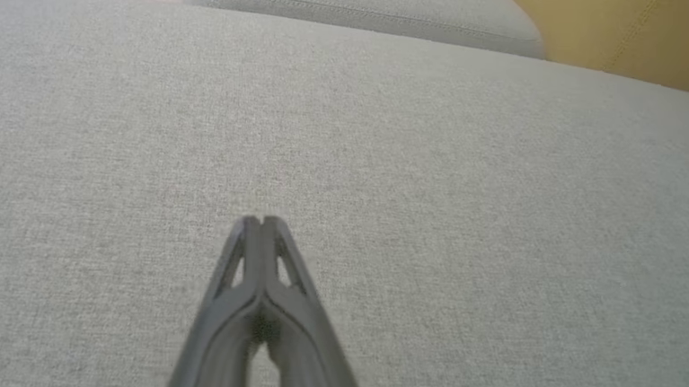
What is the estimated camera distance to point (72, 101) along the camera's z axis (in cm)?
24.6

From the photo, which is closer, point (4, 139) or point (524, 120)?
point (4, 139)

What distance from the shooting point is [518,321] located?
0.232 m

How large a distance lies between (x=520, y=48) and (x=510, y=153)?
1.510ft

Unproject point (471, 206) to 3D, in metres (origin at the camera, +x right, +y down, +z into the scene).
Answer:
(0.073, 0.007, 0.277)

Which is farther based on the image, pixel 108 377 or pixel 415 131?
pixel 415 131

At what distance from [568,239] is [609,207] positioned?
0.187 feet

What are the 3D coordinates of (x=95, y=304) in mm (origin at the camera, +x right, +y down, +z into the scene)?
(-103, 47, 167)

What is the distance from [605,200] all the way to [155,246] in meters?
0.288

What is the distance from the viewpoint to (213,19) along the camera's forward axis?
39.0cm

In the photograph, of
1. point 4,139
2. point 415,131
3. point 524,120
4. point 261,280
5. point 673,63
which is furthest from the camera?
point 673,63

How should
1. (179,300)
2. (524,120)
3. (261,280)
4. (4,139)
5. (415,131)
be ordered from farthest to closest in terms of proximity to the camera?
1. (524,120)
2. (415,131)
3. (4,139)
4. (179,300)
5. (261,280)

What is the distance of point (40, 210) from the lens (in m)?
0.187

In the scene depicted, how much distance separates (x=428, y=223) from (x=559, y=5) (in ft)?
2.257

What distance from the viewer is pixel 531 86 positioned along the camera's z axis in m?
0.435

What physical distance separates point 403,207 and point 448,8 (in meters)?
0.517

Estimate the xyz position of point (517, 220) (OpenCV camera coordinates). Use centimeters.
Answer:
(10.0, 1.6, 28.0)

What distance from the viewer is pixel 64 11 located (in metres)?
0.334

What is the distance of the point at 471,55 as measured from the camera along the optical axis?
1.541 feet

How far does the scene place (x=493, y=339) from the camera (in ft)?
0.722

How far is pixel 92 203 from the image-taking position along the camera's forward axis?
198 mm

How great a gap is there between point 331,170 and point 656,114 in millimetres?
365

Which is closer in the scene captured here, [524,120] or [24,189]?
[24,189]
